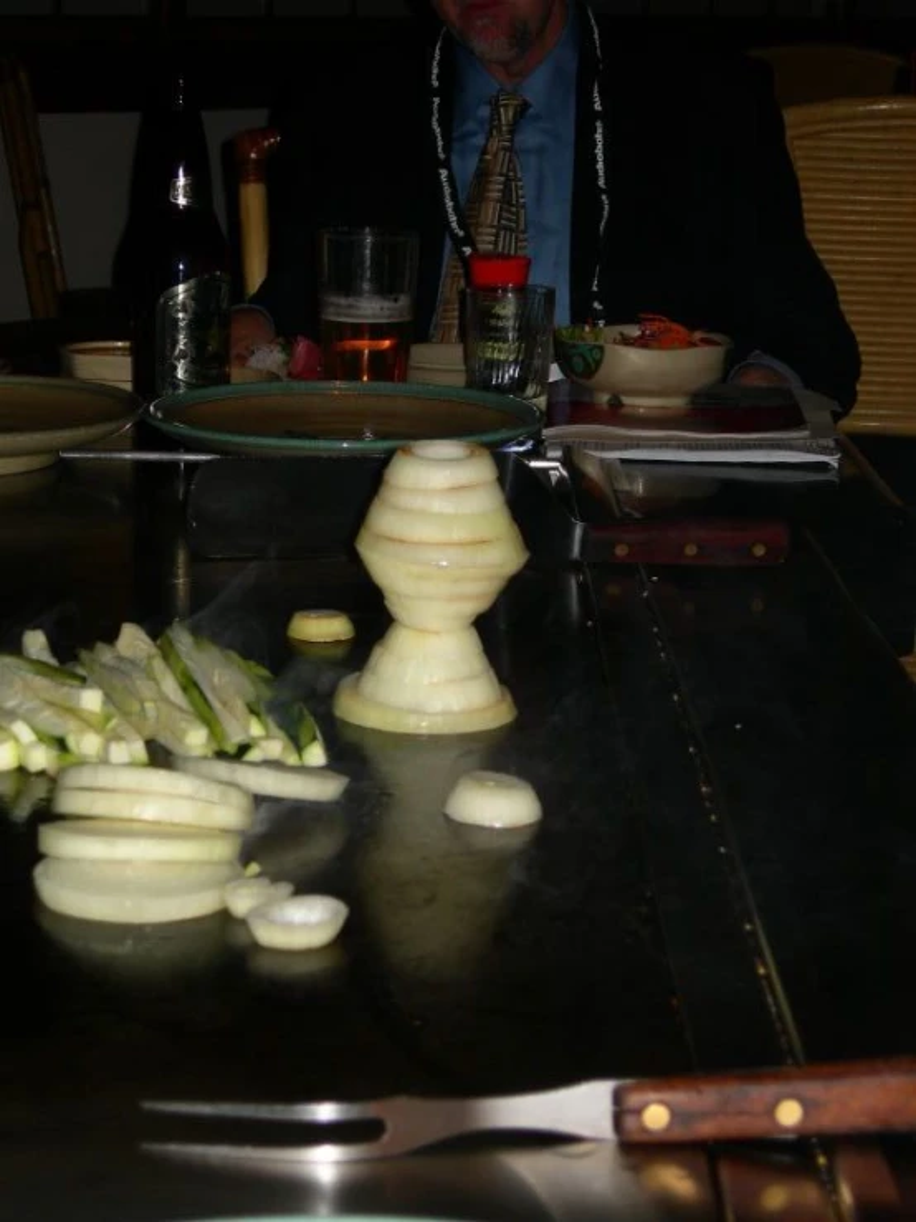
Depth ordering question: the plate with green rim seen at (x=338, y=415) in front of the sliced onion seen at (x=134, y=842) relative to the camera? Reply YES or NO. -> NO
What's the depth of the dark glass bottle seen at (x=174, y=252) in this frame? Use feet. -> about 7.0 feet
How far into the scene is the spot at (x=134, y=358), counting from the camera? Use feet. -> about 6.9 feet
